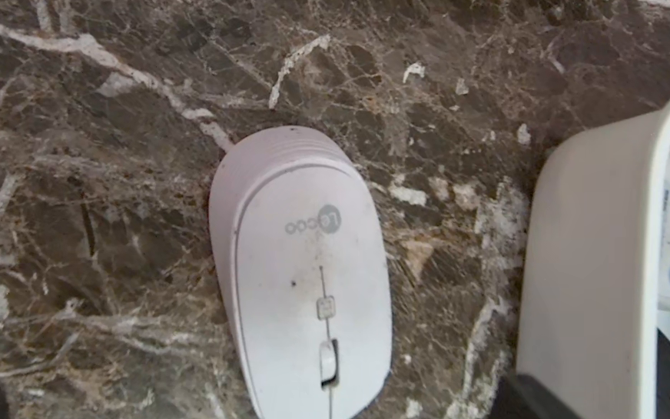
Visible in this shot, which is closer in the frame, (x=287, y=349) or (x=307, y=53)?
(x=287, y=349)

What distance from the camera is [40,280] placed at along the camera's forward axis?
0.539 ft

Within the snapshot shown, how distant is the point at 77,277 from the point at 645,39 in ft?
0.96

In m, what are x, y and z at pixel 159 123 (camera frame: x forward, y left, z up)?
(0.181, 0.065, 0.029)

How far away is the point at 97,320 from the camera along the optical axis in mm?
173

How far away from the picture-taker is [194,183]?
7.35 inches

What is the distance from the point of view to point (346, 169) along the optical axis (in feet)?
0.60

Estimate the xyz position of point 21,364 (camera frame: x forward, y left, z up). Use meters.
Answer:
(0.163, 0.101, -0.047)

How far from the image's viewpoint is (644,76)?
28.5 cm

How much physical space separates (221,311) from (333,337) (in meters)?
0.04

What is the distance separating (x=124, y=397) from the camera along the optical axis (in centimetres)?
17.7

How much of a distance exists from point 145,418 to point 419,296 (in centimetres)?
11.3

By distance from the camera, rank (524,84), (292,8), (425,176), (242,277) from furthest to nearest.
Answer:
(524,84), (425,176), (292,8), (242,277)

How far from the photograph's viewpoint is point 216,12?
0.623 feet

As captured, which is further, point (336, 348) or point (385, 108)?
point (385, 108)

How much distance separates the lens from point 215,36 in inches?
7.48

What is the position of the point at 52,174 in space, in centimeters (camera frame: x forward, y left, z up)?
(16.5, 9.7, 1.1)

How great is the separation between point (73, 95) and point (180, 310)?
81 mm

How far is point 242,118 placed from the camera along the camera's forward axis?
195 mm

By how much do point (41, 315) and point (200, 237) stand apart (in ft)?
0.19

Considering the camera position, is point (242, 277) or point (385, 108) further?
point (385, 108)

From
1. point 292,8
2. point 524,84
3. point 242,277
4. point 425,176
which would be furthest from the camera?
point 524,84

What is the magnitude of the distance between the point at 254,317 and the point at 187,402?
0.136ft
